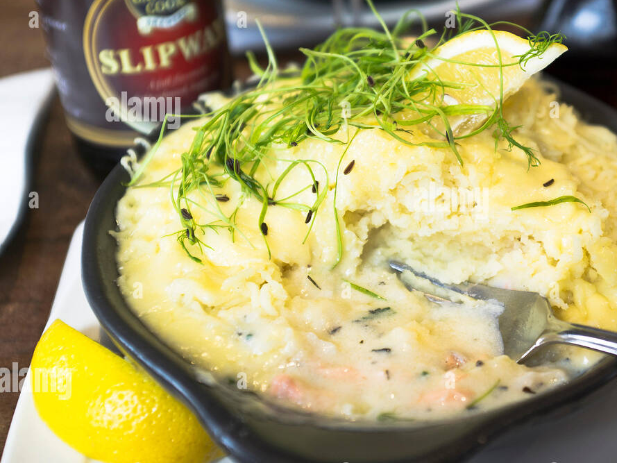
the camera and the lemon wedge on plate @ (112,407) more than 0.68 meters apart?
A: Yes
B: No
B

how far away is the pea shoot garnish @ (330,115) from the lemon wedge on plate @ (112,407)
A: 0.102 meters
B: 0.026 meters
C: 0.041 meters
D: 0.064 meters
A

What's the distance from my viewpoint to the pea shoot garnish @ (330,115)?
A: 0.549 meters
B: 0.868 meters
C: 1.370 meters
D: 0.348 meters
D

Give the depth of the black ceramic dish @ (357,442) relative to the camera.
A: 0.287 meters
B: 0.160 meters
A

